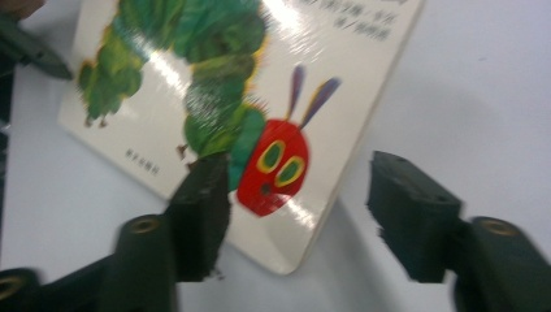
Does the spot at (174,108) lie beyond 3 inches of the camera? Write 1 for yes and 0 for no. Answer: 1
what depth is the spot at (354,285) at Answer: 12.1 centimeters
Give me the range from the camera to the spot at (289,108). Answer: 11.9 centimeters
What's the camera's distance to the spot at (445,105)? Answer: 15.5 centimeters
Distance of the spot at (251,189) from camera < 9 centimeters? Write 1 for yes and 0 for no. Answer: 0
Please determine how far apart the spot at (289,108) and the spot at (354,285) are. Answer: 8.0 centimeters
